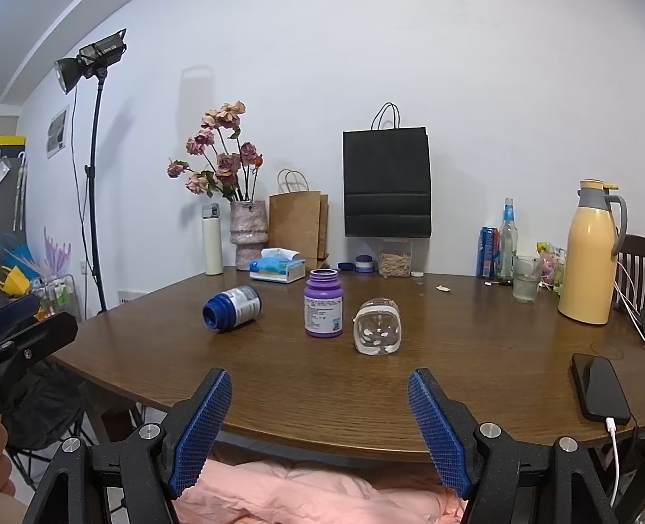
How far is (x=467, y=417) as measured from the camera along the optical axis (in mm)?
76

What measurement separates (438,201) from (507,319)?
1.661ft

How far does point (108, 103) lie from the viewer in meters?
1.200

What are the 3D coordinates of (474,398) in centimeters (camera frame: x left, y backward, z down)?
(-16.9, -27.0, 14.6)

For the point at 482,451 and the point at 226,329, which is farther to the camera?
the point at 226,329

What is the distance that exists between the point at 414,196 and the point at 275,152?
52.5 cm

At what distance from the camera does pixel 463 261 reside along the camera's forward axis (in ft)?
3.000

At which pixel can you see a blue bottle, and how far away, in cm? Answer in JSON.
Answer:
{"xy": [231, 313], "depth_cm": 46.3}

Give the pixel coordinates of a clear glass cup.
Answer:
[377,333]

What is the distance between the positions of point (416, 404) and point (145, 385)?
1.103ft

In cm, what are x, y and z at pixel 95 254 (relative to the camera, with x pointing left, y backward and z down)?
(87.6, -90.8, -5.6)

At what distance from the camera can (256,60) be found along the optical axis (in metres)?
0.969

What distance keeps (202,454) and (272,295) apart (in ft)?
2.062

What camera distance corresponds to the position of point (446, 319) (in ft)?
1.688

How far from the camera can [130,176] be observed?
3.979 feet

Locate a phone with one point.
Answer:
(600, 393)

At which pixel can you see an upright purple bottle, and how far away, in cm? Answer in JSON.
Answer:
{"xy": [322, 304], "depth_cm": 44.4}

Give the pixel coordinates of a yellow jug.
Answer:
(588, 254)

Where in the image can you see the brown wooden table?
(470, 398)

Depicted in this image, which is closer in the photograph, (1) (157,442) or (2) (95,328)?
(1) (157,442)

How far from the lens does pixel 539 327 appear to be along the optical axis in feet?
1.477

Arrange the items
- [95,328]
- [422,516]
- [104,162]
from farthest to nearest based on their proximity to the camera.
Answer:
[104,162] → [95,328] → [422,516]

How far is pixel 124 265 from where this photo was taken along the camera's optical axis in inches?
51.57
